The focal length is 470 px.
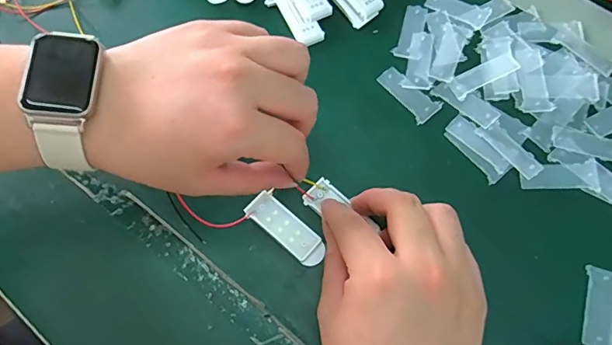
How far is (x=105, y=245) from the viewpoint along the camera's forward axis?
31.0 centimetres

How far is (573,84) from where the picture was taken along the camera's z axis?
13.13 inches

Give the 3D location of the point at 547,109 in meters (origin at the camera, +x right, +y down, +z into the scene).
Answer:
(0.167, -0.044, 0.327)

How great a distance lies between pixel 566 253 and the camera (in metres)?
0.30

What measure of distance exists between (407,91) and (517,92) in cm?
7.6

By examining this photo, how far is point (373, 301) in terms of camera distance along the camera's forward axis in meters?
0.23

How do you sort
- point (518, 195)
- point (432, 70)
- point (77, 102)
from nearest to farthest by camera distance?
point (77, 102), point (518, 195), point (432, 70)

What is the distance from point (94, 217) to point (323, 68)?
0.19 meters

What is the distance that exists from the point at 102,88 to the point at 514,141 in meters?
0.26

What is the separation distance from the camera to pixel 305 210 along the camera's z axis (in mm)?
316

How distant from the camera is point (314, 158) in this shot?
0.33 m

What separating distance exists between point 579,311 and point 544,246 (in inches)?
1.65

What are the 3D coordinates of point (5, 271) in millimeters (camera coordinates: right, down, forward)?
(-197, 65, 311)

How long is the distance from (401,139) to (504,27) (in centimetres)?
12.2

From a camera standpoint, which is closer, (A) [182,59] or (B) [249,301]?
(A) [182,59]

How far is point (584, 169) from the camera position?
31.2 cm

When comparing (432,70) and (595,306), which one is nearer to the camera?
(595,306)

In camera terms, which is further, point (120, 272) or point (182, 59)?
point (120, 272)

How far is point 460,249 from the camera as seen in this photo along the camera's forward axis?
0.25 metres

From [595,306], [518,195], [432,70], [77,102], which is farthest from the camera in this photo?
[432,70]

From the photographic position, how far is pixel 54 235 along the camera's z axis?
31.7cm

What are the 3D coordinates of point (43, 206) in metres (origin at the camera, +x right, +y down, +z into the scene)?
(-0.180, 0.023, 0.326)

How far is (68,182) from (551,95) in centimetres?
34.1
